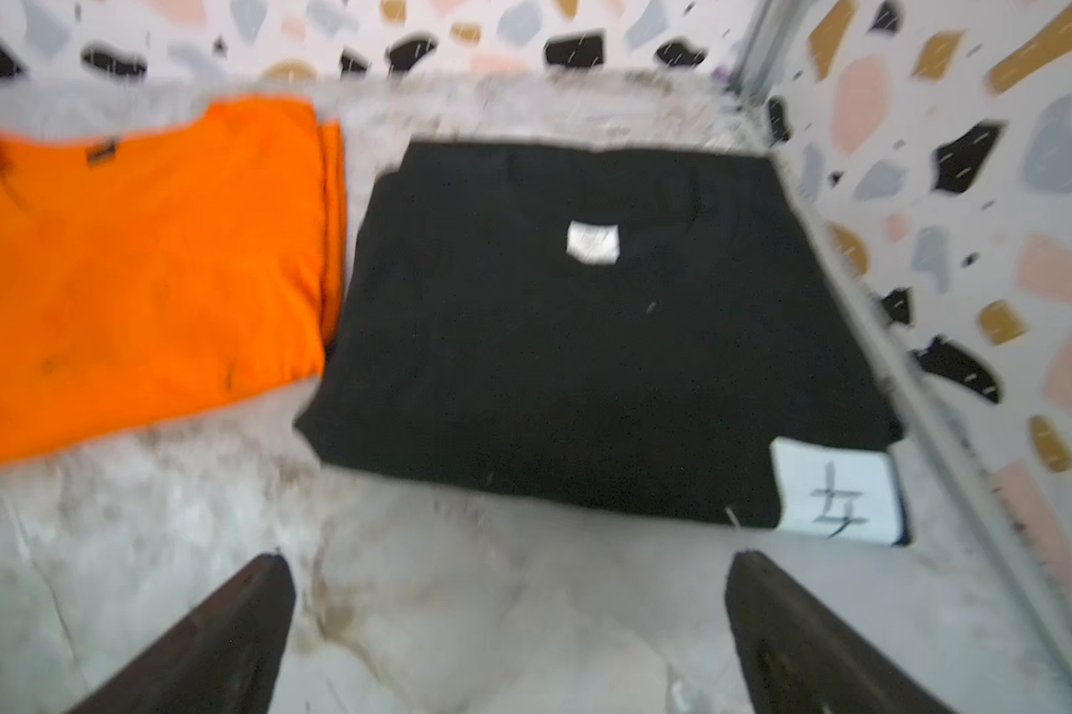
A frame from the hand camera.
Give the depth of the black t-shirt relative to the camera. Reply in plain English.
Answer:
Maybe 22.4 cm.
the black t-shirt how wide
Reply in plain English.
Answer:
It's about 27.1 cm across.
